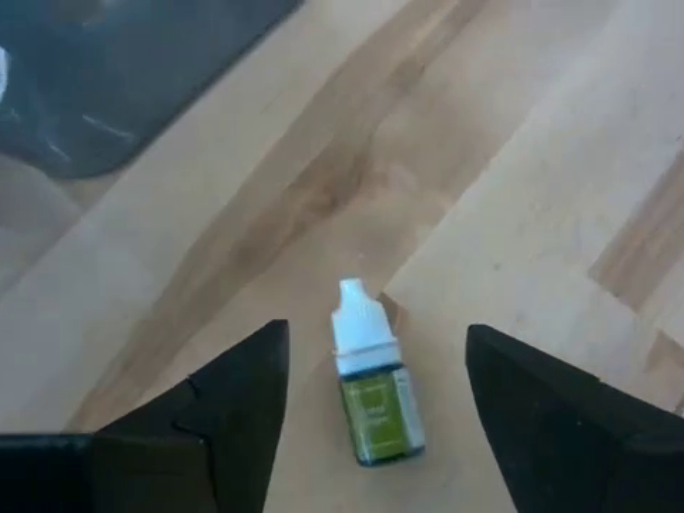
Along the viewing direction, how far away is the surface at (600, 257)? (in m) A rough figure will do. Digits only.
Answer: 0.14
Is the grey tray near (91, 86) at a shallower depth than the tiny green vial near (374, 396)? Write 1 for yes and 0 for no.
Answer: 0
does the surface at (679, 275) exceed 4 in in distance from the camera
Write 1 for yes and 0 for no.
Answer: 1
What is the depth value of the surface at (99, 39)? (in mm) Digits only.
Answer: 159
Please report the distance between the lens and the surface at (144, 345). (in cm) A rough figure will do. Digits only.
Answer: 14
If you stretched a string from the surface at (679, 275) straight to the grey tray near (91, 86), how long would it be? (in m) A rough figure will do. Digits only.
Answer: 0.20
